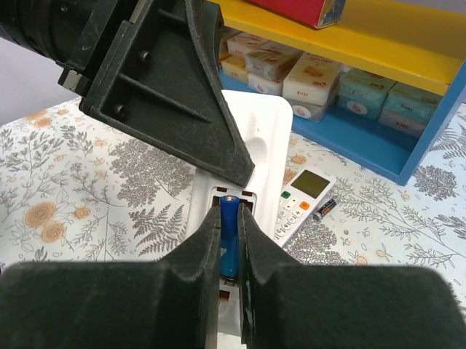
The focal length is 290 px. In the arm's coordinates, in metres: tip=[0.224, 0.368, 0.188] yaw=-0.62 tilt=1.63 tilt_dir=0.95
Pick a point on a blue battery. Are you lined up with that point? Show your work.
Blue battery: at (228, 201)
Spot straight below the gripper: (230, 214)
Gap right in the image ~ 0.001 m
Gap up in the image ~ -0.002 m
Image right, in the arm's axes = (cos(yaw), sin(yaw)) = (cos(-0.62), sin(-0.62)) = (0.814, -0.581)
Image up, in the arm's axes = (-sin(yaw), cos(yaw)) = (0.581, 0.814)
Move = gap right * image right + gap up * image up = 0.001 * (0.814, -0.581) + (-0.002) * (0.581, 0.814) = (0.000, -0.002) m
Goal = tip + move = (0.224, 0.368) + (0.000, -0.002) = (0.224, 0.366) m
Length of the move = sqrt(0.000**2 + (-0.002)**2) = 0.002 m
Lined up (within 0.02 m)? 0.002 < 0.02, so yes
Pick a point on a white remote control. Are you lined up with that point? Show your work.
White remote control: at (301, 195)
Spot straight below the gripper: (230, 214)
Gap right in the image ~ 0.075 m
Gap up in the image ~ 0.132 m
Image right, in the arm's axes = (cos(yaw), sin(yaw)) = (cos(-0.62), sin(-0.62)) = (0.814, -0.581)
Image up, in the arm's axes = (-sin(yaw), cos(yaw)) = (0.581, 0.814)
Move = gap right * image right + gap up * image up = 0.075 * (0.814, -0.581) + 0.132 * (0.581, 0.814) = (0.138, 0.064) m
Goal = tip + move = (0.224, 0.368) + (0.138, 0.064) = (0.362, 0.432) m
Length of the move = sqrt(0.138**2 + 0.064**2) = 0.152 m
Lined up (within 0.02 m)? 0.152 >= 0.02, so no
